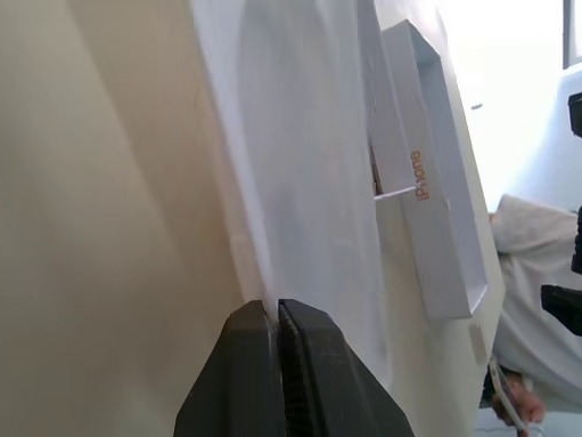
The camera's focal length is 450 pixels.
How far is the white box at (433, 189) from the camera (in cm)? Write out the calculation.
Physical size: about 21.3 cm
Edge pixels: (401, 23), (459, 317)
Size in pixels = sqrt((459 - 401)^2 + (317 - 23)^2) = 300 px
Depth = focal length * physical size / size in pixels = 450 * 21.3 / 300 = 31.9 cm
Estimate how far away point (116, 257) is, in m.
0.113
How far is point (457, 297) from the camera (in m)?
0.327
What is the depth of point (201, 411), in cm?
6.5
